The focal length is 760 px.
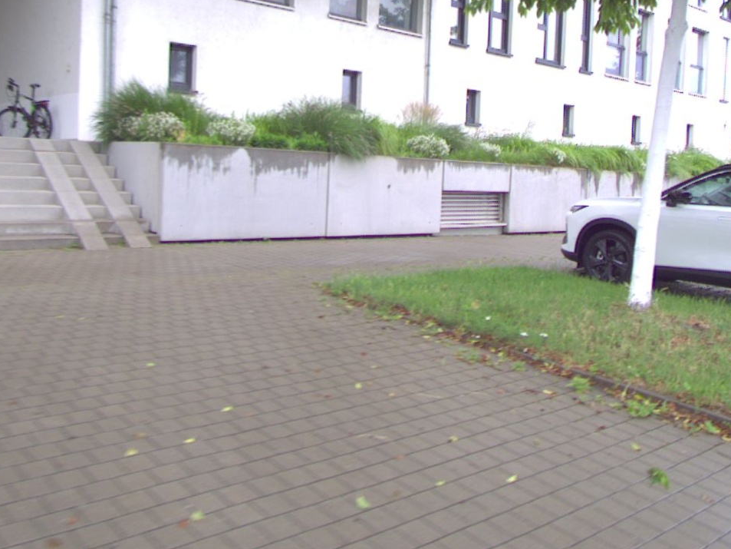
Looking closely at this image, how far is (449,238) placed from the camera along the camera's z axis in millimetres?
13476

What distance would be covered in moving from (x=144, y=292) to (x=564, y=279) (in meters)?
4.63

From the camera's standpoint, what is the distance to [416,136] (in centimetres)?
1391

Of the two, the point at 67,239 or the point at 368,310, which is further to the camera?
the point at 67,239

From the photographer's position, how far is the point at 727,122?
94.1ft

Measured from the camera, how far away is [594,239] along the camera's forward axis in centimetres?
981

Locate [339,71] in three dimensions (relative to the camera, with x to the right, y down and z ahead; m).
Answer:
(-0.56, -4.13, 15.79)

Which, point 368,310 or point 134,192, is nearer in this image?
point 368,310

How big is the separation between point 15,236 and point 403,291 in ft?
16.0

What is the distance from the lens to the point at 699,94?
26.9 m

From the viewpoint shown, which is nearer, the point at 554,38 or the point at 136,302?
the point at 136,302

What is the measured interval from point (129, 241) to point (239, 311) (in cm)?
386

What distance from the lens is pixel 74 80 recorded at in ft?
40.1

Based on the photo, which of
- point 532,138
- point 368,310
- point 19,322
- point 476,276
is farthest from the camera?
point 532,138

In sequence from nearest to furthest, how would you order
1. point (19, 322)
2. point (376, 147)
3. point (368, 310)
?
point (19, 322) → point (368, 310) → point (376, 147)

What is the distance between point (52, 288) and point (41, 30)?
334 inches

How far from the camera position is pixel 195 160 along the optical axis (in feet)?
33.9

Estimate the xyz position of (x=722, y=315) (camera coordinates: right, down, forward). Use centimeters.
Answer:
(323, 34, 717)

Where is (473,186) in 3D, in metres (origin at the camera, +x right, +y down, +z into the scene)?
(2.03, -1.62, 14.46)

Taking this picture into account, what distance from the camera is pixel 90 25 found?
12.1 metres

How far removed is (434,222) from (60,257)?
7142 millimetres

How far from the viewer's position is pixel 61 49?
12629 mm

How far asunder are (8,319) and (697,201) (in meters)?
7.41
